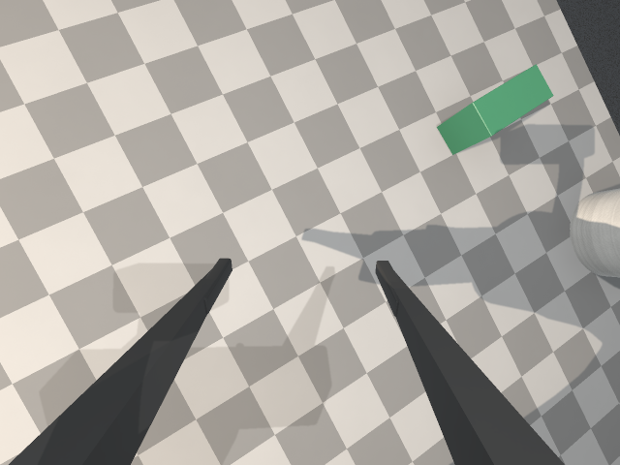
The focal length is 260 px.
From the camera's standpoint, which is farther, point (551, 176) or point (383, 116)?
point (551, 176)

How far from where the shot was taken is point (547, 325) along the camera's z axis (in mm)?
258

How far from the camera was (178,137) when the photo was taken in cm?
20.6

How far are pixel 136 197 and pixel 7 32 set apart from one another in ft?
0.479

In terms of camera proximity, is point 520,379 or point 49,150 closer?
point 49,150

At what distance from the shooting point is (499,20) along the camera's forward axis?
27.0 cm

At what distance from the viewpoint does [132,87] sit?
20.2 centimetres

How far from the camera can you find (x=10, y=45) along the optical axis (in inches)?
7.41

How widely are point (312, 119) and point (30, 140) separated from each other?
208 mm

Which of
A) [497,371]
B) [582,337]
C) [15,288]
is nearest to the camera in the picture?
[15,288]

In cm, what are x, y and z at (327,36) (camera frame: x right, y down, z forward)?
(1.6, -17.5, 23.4)

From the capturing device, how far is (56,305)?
0.184 meters

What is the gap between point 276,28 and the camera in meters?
0.226

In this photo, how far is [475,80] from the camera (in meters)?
0.260

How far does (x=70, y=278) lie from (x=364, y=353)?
0.758 ft

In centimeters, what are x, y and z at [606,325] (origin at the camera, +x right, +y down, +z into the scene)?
(30.8, 9.7, 27.2)

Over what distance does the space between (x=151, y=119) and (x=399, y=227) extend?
222mm
